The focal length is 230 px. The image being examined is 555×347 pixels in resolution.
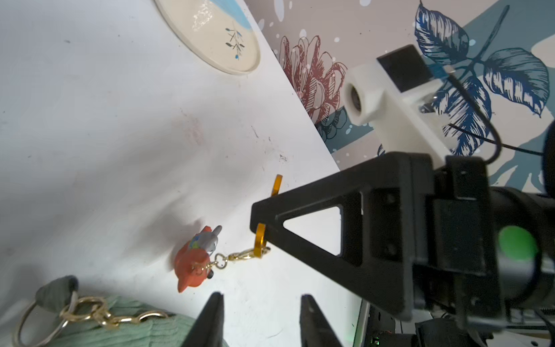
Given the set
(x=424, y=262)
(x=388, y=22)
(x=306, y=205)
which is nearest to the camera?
(x=424, y=262)

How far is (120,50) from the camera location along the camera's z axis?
0.240 m

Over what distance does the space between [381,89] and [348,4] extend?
463mm

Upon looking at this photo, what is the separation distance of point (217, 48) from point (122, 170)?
25.2cm

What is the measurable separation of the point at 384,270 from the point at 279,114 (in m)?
0.379

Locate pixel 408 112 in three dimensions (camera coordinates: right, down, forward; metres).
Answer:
(0.077, -0.034, 0.139)

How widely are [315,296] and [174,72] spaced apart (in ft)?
1.141

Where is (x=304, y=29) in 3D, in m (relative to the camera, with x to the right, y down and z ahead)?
(0.063, -0.326, 0.554)

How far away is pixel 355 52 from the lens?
1.715ft

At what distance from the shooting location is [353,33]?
512mm

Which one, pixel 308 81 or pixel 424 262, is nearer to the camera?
pixel 424 262

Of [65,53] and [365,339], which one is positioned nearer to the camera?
[65,53]

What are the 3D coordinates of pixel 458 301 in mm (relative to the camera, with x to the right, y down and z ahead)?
(68, 45, 89)

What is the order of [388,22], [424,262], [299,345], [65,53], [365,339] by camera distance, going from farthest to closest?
[388,22]
[365,339]
[299,345]
[65,53]
[424,262]

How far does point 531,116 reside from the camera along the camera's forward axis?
43.9 centimetres

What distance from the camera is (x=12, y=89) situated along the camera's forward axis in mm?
160

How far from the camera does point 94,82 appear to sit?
208 mm

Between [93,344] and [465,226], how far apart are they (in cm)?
19.1

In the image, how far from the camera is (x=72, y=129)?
0.181 m

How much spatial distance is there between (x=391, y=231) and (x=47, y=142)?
24.2 centimetres

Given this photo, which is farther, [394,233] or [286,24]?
[286,24]

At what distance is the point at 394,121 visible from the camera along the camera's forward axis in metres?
0.150

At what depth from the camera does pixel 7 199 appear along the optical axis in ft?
0.454
